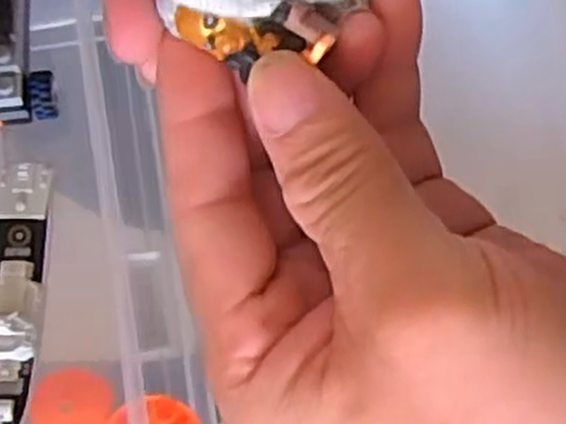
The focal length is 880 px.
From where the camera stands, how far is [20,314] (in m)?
0.229

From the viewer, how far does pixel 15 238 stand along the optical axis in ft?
0.777

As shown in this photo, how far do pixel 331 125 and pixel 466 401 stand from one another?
6.5cm

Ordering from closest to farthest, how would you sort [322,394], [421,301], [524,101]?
[421,301] < [322,394] < [524,101]

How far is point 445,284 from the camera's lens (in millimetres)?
172

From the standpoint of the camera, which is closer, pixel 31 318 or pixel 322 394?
pixel 322 394

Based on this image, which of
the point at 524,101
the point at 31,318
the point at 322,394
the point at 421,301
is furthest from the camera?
the point at 524,101

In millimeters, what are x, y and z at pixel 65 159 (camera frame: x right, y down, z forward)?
(-106, -26, 428)

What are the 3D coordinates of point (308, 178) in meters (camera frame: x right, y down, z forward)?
(0.006, -0.008, 0.194)

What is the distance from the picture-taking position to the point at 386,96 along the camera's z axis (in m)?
0.228

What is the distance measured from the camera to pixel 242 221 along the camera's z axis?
0.211 meters

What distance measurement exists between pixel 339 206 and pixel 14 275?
0.316ft

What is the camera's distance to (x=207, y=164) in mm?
211

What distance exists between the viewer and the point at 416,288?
0.171m

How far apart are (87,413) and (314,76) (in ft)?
0.426

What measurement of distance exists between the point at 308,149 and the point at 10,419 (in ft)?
0.343

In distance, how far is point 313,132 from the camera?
19.5 centimetres

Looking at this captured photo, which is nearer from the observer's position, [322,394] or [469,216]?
[322,394]

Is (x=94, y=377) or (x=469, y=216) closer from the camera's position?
(x=469, y=216)

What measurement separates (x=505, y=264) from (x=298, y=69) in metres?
0.063

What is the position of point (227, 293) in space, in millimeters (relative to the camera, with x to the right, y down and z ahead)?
(-13, 19, 204)

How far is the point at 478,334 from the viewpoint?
0.556ft
